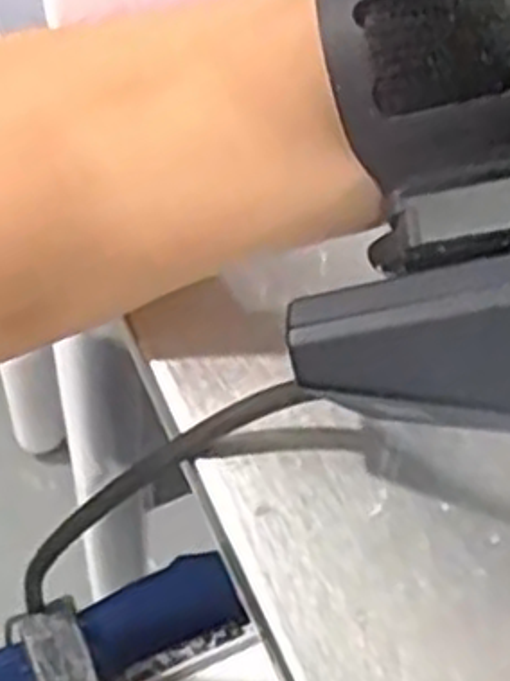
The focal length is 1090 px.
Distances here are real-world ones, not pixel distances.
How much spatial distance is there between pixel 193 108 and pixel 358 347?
5.1 centimetres

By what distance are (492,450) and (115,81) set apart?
107mm

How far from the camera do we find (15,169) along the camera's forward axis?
0.662ft

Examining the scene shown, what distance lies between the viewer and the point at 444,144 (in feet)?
0.57

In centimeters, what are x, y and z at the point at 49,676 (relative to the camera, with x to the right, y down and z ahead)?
(-5.3, 8.5, 29.1)

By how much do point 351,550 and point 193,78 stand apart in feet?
0.32

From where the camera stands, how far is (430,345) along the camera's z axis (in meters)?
0.18

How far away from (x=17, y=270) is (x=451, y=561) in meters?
0.10

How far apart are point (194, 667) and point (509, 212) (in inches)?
8.57

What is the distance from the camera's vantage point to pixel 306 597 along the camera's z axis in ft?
0.71

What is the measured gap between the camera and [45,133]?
0.20 m

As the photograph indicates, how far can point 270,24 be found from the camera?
0.18 meters

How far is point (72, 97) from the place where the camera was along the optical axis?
197 millimetres

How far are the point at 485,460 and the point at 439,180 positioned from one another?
7.0cm

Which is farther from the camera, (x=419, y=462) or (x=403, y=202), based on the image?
(x=419, y=462)

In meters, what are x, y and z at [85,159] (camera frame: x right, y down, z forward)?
(-0.032, -0.034, 0.199)

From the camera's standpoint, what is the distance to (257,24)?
7.15 inches

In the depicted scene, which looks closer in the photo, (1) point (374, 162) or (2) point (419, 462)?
(1) point (374, 162)

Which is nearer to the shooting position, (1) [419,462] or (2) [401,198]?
(2) [401,198]

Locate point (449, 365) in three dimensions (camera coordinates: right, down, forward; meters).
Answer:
(0.032, 0.004, 0.182)

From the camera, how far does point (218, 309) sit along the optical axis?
0.24 m
